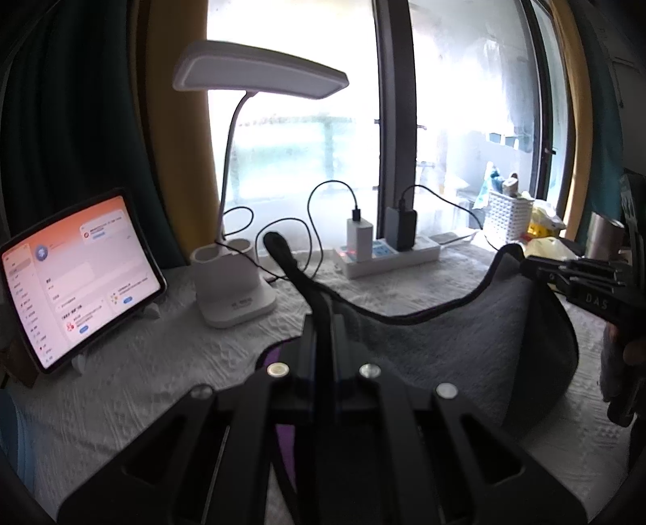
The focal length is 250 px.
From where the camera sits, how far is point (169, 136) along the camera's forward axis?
0.893 feet

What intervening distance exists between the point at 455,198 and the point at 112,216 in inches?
32.52

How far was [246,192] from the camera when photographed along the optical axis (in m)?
0.491

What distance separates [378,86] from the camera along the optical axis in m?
0.465

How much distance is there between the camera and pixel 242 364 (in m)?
0.228

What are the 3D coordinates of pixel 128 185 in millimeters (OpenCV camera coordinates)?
(-292, -115, 277)

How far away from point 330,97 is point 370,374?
545 mm

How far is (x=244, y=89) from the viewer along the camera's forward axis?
6.08 inches

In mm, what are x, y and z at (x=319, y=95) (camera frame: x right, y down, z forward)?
(-2, -160, 199)

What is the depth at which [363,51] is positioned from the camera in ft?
1.354

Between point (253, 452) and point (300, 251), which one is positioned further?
point (300, 251)

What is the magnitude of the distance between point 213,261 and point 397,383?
27.4cm

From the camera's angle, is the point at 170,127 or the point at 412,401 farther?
the point at 170,127

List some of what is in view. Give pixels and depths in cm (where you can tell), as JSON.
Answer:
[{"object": "power strip", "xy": [390, 252], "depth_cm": 40.0}, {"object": "desk lamp", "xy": [231, 290], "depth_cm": 31.2}, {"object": "towel", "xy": [444, 347]}, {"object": "table", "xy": [133, 364], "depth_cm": 20.5}, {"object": "tablet", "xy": [78, 274]}]

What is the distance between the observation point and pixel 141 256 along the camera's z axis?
0.291 metres

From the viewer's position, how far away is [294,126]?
460 millimetres

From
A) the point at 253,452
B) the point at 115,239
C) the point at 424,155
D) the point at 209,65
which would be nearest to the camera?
the point at 253,452

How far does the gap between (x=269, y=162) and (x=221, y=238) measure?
0.241 m
